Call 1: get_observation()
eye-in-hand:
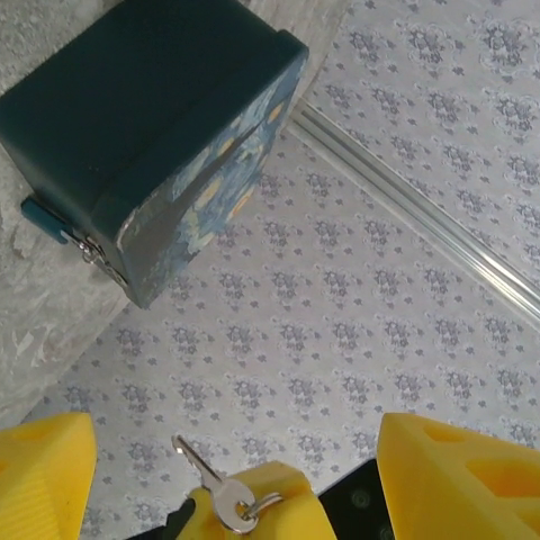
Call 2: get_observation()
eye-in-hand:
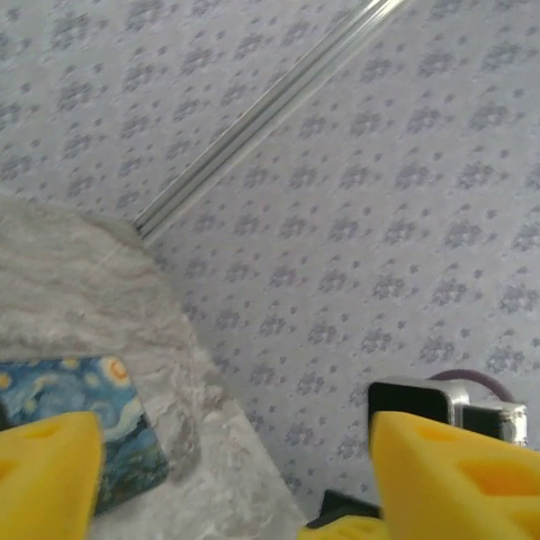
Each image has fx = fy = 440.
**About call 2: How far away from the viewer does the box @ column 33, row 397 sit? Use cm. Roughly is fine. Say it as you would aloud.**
Thirty-four centimetres

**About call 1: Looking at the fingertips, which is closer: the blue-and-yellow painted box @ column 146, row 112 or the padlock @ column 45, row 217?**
The blue-and-yellow painted box

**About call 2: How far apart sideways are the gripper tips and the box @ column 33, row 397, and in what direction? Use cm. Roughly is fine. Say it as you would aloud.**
Fifteen centimetres left

